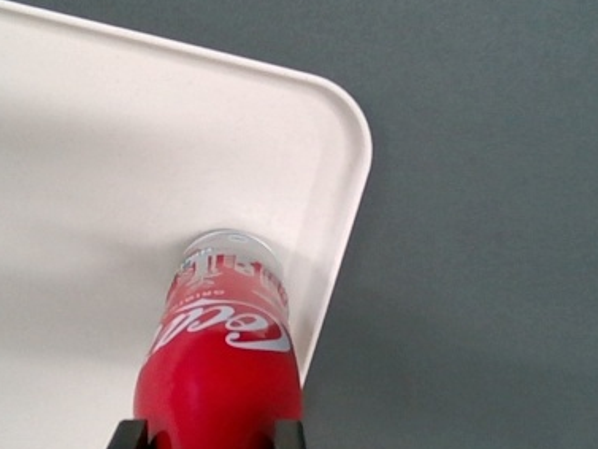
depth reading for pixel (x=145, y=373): 16 cm.
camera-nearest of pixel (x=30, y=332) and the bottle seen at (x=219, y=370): The bottle seen at (x=219, y=370).
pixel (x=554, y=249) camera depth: 30 cm.
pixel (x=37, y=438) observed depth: 30 cm.
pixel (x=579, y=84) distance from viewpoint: 28 cm.
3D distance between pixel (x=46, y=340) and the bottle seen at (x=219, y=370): 17 cm.
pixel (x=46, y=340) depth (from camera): 28 cm.
